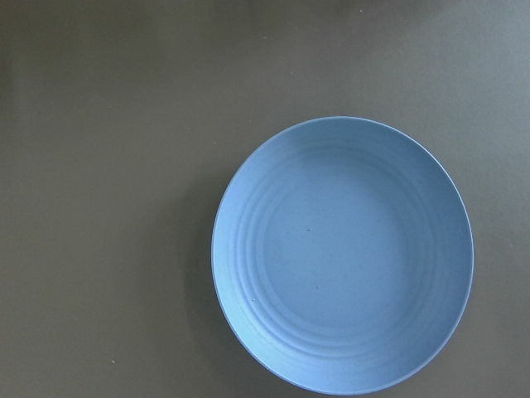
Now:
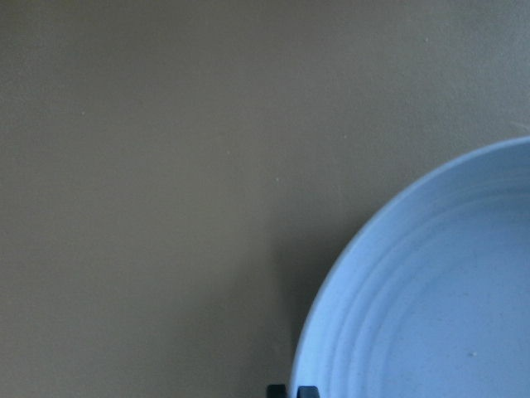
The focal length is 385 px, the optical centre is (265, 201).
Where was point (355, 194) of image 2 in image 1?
[254, 151]
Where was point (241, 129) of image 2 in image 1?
[193, 116]
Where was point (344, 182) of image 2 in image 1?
[248, 144]
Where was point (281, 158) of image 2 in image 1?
[215, 132]
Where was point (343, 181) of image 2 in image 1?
[248, 144]
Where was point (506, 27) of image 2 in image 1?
[332, 67]
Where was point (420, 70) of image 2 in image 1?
[288, 88]
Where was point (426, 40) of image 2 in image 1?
[290, 72]
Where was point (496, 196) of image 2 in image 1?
[324, 150]
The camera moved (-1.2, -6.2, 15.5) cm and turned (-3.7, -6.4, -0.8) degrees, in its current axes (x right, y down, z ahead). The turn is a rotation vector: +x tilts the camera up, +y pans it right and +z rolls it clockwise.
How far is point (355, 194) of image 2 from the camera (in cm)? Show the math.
In image 1: (254, 151)
Lens distortion: small
Without the rotation = (254, 151) rotated by (3.7, 6.4, 0.8) degrees = (298, 125)
Parallax in y = 125 − 194 = -69 px
Pixels from centre = 125 − 201 = -76 px
Depth = (focal length × move down − pixels from centre × move ahead) ÷ parallax = (385 × (-6.2) − (-76) × 15.5) ÷ (-69) = (-2387 − (-1178)) ÷ (-69) = -1209 ÷ (-69) = 17.5 cm
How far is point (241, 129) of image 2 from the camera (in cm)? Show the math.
In image 1: (193, 116)
Lens distortion: small
Without the rotation = (193, 116) rotated by (3.7, 6.4, 0.8) degrees = (237, 90)
Parallax in y = 90 − 129 = -39 px
Pixels from centre = 90 − 201 = -111 px
Depth = (focal length × move down − pixels from centre × move ahead) ÷ parallax = (385 × (-6.2) − (-111) × 15.5) ÷ (-39) = (-2387 − (-1720.5)) ÷ (-39) = -666.5 ÷ (-39) = 17.1 cm
